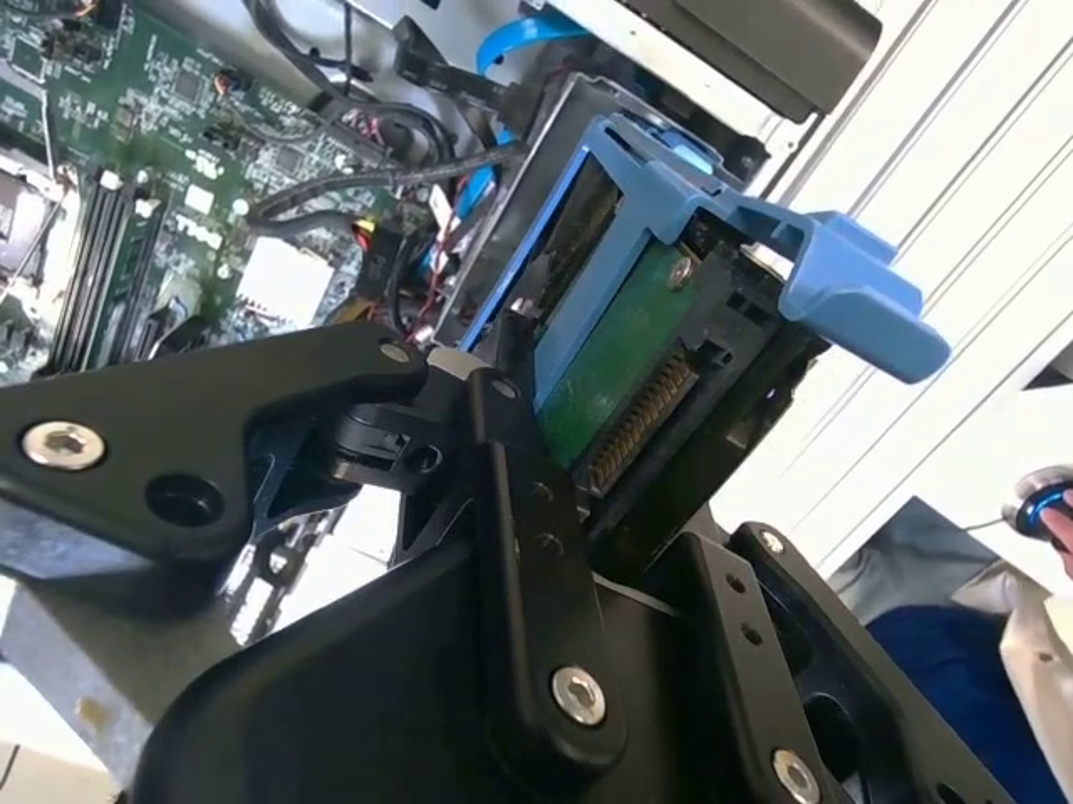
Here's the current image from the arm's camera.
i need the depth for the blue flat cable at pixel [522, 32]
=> About 20.6 cm.
